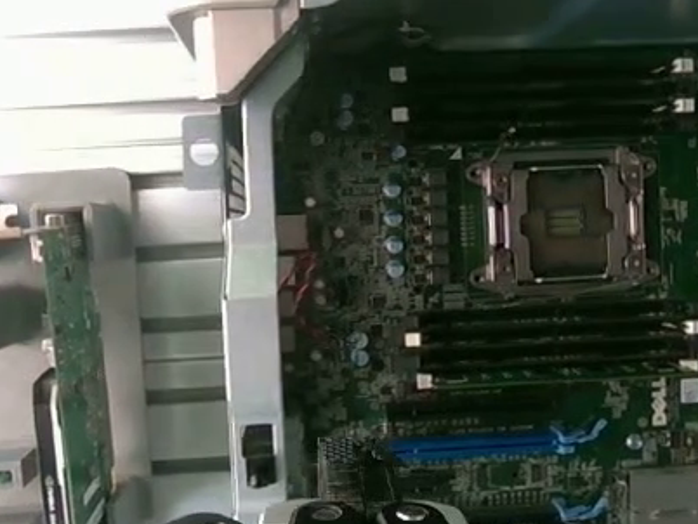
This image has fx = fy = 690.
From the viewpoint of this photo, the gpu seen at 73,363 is 307 mm away.
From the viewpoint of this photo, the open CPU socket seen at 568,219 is 365 mm away.
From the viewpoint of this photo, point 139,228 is 372 mm away.
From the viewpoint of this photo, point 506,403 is 368 mm away.
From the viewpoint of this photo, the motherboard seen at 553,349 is 366 mm away.
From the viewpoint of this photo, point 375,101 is 355 mm away.
